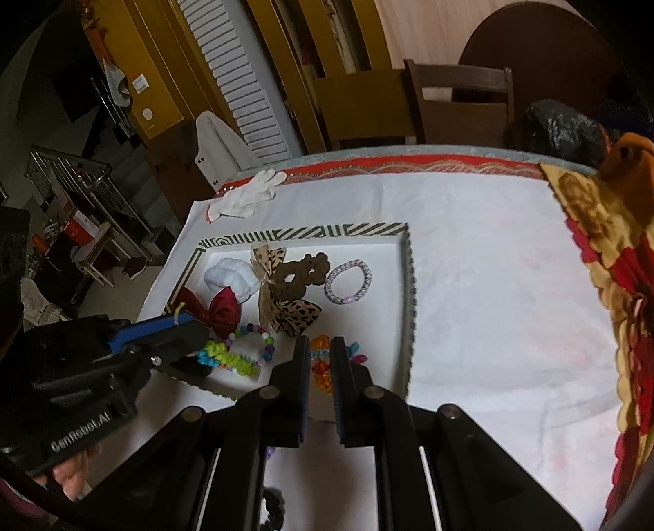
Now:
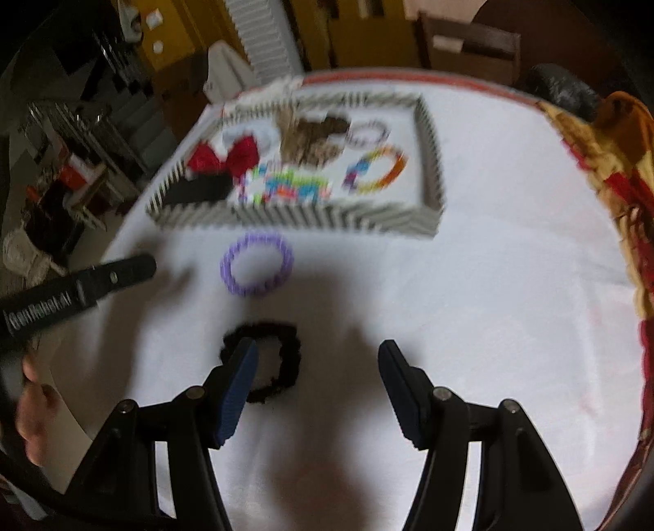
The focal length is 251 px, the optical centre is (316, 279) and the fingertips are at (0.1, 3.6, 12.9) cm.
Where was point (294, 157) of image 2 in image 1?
[272, 323]
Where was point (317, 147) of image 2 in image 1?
[294, 310]
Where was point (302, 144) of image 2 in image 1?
[279, 306]
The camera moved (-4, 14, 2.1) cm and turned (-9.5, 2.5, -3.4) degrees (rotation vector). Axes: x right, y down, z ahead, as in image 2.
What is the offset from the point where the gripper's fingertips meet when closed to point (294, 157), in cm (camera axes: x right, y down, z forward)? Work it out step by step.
Match in image 1: (272, 323)
Lens distortion: too large to triangulate
Depth by eye ≈ 25.4 cm
Right of the camera ≈ -2.3 cm
Down from the camera ≈ -13.5 cm
Offset = (right, down, depth) - fingertips = (-2.3, -13.5, 25.4) - (0.1, 3.6, 12.9) = (-2.4, -17.1, 12.5) cm
Between the fingers? no
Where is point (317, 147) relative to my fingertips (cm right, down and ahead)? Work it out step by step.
Match in image 1: (294, 310)
Lens distortion: too large to triangulate
Depth by eye ≈ 26.2 cm
Right of the camera ≈ 0.2 cm
Down from the camera ≈ -15.3 cm
Offset = (right, down, depth) - fingertips = (0.2, -15.3, 26.2) - (0.1, 3.6, 12.9) = (0.1, -18.9, 13.3) cm
Between the fingers? no
